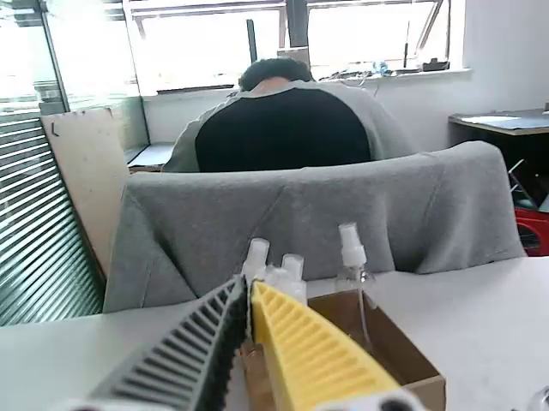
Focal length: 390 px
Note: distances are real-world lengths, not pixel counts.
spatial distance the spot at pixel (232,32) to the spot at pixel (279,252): 258 cm.
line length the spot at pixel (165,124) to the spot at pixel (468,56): 214 cm.
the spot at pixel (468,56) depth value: 260 cm.
